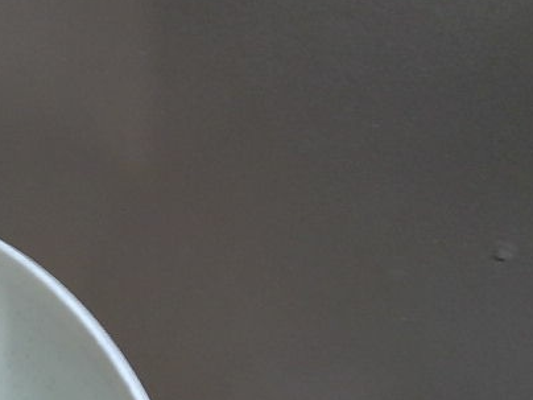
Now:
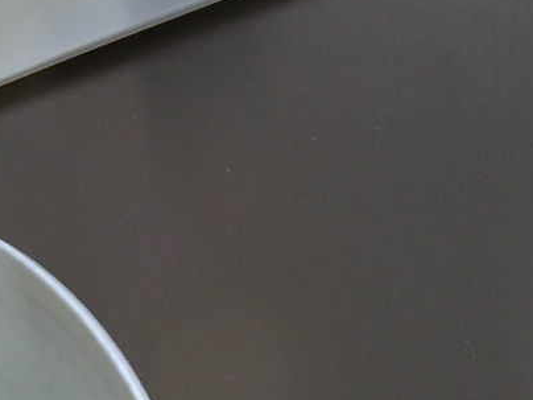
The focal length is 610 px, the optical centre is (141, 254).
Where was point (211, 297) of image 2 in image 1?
out of view
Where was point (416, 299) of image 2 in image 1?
out of view
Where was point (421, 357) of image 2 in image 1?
out of view
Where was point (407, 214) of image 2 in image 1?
out of view
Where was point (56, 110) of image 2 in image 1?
out of view
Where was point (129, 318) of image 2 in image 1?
out of view
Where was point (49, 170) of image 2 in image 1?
out of view
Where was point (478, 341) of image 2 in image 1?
out of view
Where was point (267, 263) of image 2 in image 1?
out of view
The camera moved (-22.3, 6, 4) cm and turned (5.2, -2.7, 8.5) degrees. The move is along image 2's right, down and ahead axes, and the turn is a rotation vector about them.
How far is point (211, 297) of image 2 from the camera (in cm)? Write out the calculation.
Same point in image 1: out of view, so can't triangulate
Estimated depth ≈ 29.5 cm
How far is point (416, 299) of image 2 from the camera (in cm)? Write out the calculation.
Same point in image 1: out of view, so can't triangulate
Estimated depth ≈ 26.0 cm
